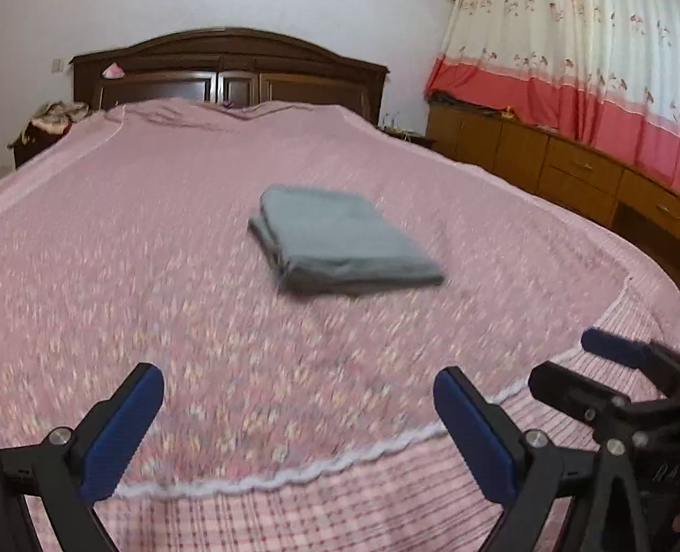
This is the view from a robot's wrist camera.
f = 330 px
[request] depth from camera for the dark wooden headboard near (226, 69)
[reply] roughly 1705 millimeters
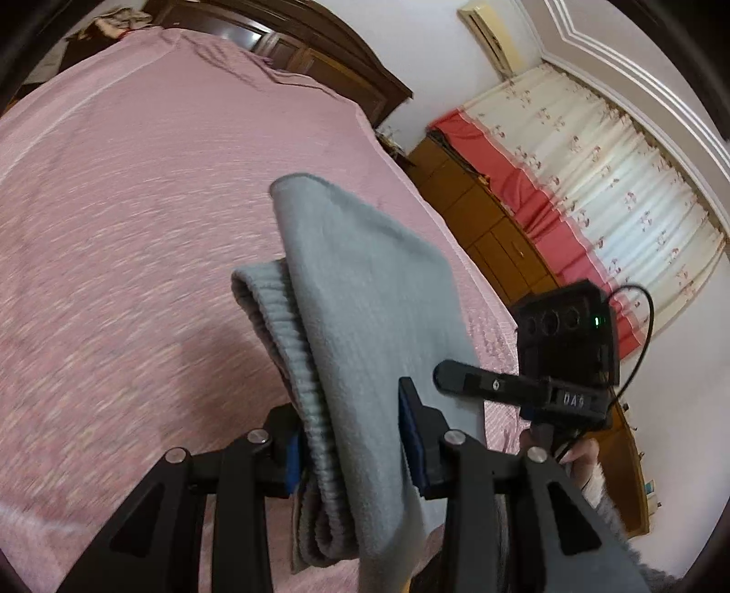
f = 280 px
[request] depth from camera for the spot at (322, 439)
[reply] roughly 85 millimeters
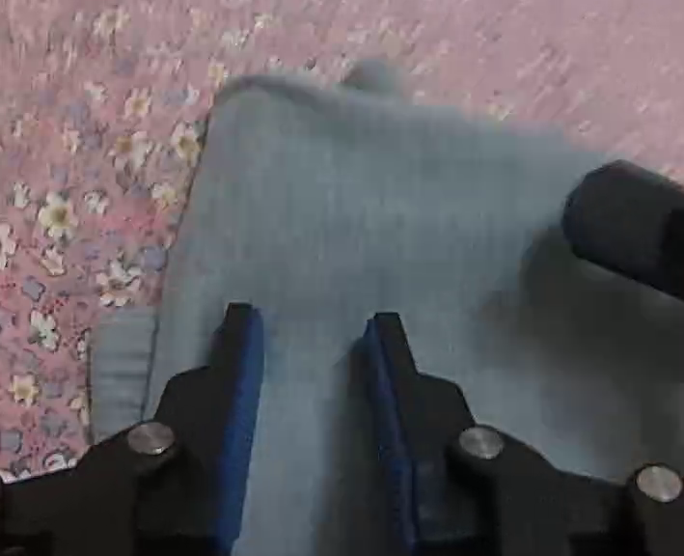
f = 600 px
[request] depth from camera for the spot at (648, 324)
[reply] roughly 170 millimeters
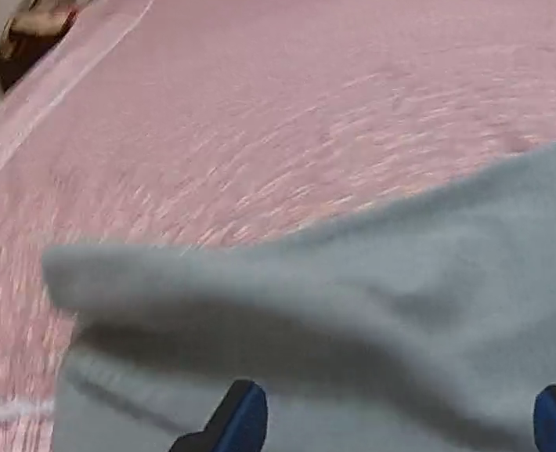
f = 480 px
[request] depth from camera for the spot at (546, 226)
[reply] roughly 225 millimeters
